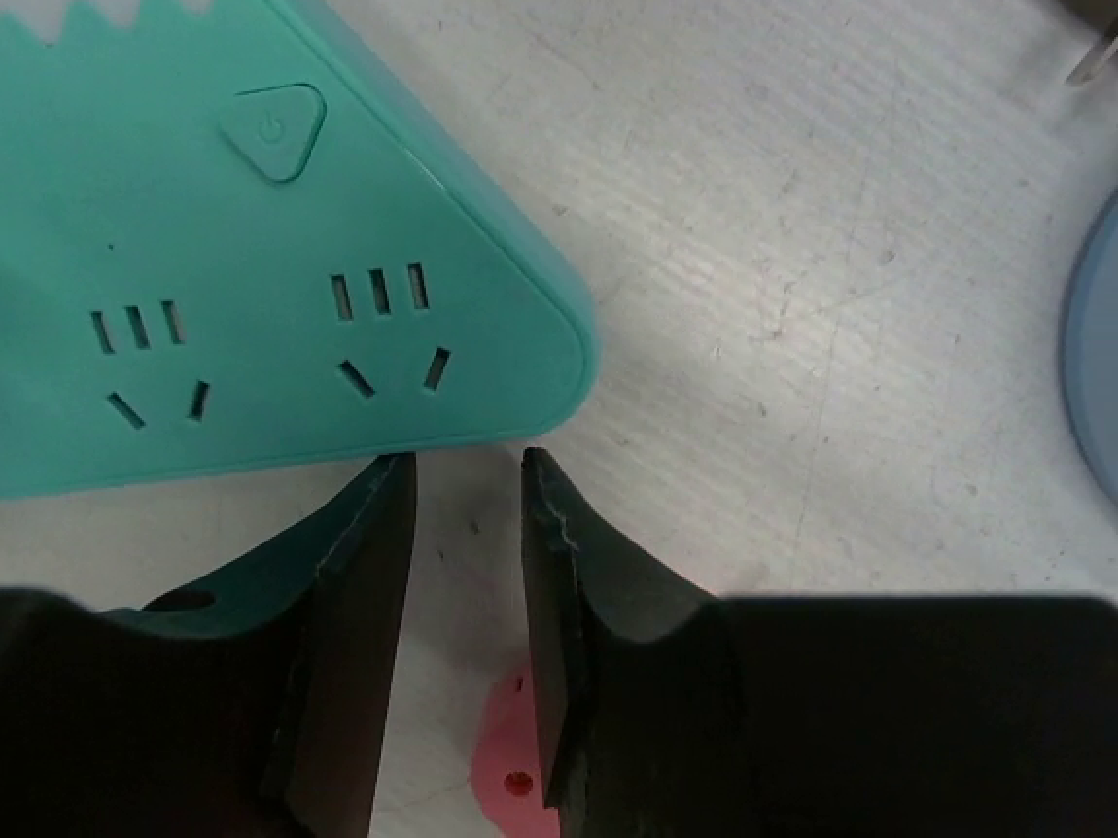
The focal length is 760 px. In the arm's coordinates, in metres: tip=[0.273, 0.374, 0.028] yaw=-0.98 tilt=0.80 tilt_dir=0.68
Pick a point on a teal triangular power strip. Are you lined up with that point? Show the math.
Teal triangular power strip: pixel (168, 275)
Where the gripper would land if it went straight down: (473, 456)
Offset right in the picture: about -0.046 m
Offset up in the picture: about 0.036 m
Picture right, in the arm's axes = (cos(yaw), sin(yaw)) = (cos(-0.98), sin(-0.98)) = (0.557, -0.830)
Picture up, in the arm's axes = (-sin(yaw), cos(yaw)) = (0.830, 0.557)
Move = offset right * picture right + offset up * picture up = -0.046 * (0.557, -0.830) + 0.036 * (0.830, 0.557) = (0.004, 0.058) m
Target = tip + move = (0.273, 0.374) + (0.004, 0.058) = (0.277, 0.432) m
Distance to move = sqrt(0.004^2 + 0.058^2) = 0.058 m
Lined up (within 0.02 m)? 0.058 >= 0.02, so no
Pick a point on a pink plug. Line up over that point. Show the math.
Pink plug: pixel (508, 770)
Where the gripper would land if it went straight down: (473, 456)
Offset right in the picture: about 0.009 m
Offset up in the picture: about -0.062 m
Picture right, in the arm's axes = (cos(yaw), sin(yaw)) = (cos(-0.98), sin(-0.98)) = (0.557, -0.830)
Picture up, in the arm's axes = (-sin(yaw), cos(yaw)) = (0.830, 0.557)
Move = offset right * picture right + offset up * picture up = 0.009 * (0.557, -0.830) + (-0.062) * (0.830, 0.557) = (-0.046, -0.042) m
Target = tip + move = (0.273, 0.374) + (-0.046, -0.042) = (0.227, 0.332) m
Distance to move = sqrt((-0.046)^2 + (-0.042)^2) = 0.062 m
Lined up before the move (within 0.02 m)? 0.062 >= 0.02, so no
